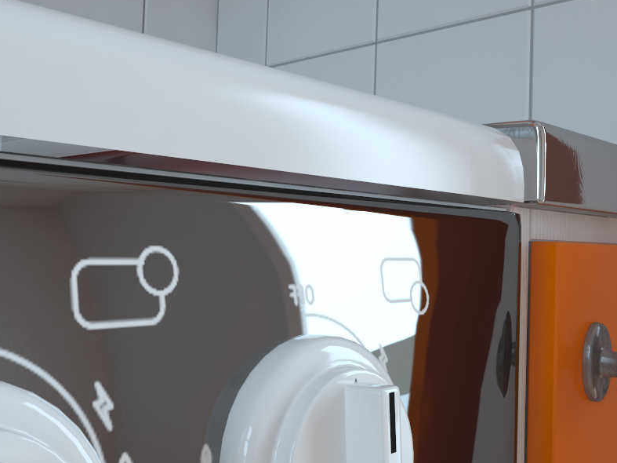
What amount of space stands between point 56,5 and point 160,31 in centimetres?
15

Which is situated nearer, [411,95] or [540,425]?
[540,425]

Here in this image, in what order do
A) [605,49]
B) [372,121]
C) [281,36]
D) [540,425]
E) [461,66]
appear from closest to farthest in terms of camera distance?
1. [372,121]
2. [540,425]
3. [605,49]
4. [461,66]
5. [281,36]

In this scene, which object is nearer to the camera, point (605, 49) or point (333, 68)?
point (605, 49)

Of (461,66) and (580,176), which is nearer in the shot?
(580,176)

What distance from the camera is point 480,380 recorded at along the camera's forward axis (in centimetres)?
23

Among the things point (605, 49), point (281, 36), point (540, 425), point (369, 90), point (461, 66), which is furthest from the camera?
point (281, 36)

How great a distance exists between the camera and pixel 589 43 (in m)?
0.63

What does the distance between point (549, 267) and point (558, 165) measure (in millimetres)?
41

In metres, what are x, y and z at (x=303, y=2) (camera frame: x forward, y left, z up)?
(0.88, 0.01, 0.29)

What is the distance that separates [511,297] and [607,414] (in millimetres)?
107

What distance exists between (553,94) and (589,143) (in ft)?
1.20

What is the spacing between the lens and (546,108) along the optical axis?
2.14ft

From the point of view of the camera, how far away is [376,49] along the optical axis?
2.61ft

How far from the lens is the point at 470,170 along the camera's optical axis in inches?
9.4

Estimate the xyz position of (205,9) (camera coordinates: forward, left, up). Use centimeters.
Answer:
(99, 15, 32)

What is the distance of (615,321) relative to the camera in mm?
329

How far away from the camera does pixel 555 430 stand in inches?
11.3

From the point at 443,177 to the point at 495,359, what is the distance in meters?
0.07

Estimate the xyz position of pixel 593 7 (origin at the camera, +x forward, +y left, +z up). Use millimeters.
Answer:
(625, -252, 199)

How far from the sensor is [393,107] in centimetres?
21

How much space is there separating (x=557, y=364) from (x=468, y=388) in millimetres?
77

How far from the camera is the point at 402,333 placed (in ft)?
0.65
